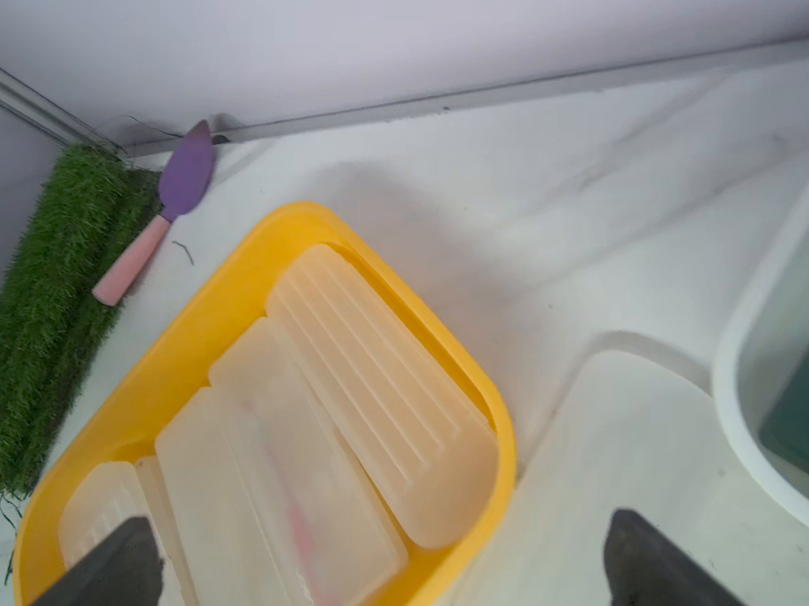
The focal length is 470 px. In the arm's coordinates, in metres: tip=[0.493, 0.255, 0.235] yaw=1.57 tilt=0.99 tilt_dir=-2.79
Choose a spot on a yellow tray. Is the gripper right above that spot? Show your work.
Yellow tray: at (167, 376)
Going straight down, the gripper lands at: (550, 524)
Gap right in the image ≈ -0.280 m
Gap up in the image ≈ 0.097 m
Image right, in the arm's axes = (cos(yaw), sin(yaw)) = (cos(1.57), sin(1.57)) = (0.001, 1.000)
Image up, in the arm's axes = (-sin(yaw), cos(yaw)) = (-1.000, 0.001)
Move = gap right * image right + gap up * image up = -0.280 * (0.001, 1.000) + 0.097 * (-1.000, 0.001) = (-0.097, -0.280) m
Goal = tip + move = (0.493, 0.255) + (-0.097, -0.280) = (0.396, -0.025) m
Distance to move = sqrt((-0.097)^2 + (-0.280)^2) = 0.296 m
Lined up (within 0.02 m)? 0.296 >= 0.02, so no
